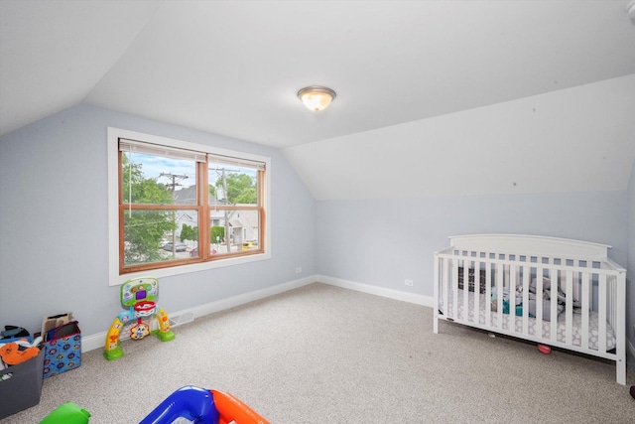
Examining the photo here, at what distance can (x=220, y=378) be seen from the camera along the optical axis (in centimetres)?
204

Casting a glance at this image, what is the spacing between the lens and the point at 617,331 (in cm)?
200

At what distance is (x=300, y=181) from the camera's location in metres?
4.55

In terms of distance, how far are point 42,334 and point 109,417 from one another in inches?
42.2

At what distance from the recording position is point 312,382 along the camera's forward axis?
2.00m

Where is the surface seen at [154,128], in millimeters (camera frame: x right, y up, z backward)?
(-1698, 867, -2883)

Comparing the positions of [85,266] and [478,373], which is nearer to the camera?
[478,373]

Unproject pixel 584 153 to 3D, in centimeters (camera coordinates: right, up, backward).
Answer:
(237, 52, -246)

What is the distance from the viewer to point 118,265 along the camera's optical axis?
2.64 m

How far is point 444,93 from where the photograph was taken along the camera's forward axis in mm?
2229

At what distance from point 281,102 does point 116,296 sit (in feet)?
7.83

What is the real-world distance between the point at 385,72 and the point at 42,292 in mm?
3158

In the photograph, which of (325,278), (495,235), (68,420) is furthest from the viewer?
(325,278)

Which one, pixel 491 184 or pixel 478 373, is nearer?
pixel 478 373

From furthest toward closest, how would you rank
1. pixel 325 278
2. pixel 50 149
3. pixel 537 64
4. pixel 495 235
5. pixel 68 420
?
1. pixel 325 278
2. pixel 495 235
3. pixel 50 149
4. pixel 537 64
5. pixel 68 420

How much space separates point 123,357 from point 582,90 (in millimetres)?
4231

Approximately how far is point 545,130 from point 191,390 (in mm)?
3166

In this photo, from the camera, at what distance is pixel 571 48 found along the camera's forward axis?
63.2 inches

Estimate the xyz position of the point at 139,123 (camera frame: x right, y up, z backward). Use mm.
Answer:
(-1787, 886, -2781)

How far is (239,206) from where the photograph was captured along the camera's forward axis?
377 cm

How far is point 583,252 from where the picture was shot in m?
2.63

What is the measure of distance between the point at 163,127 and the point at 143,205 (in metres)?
0.85
